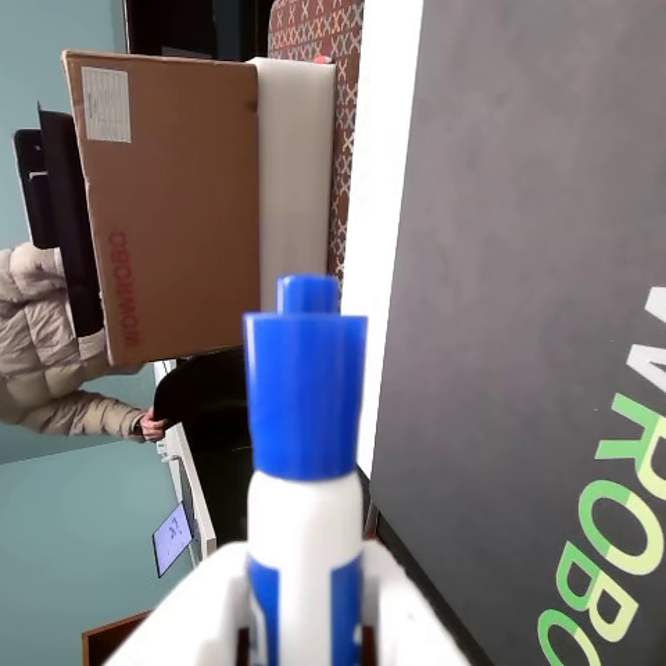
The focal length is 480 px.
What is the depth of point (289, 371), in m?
0.08
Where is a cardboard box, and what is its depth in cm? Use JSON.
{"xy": [167, 125], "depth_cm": 54.9}
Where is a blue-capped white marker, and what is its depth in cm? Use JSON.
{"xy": [305, 350], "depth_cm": 7.9}
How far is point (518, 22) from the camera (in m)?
0.22
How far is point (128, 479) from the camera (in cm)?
231.1
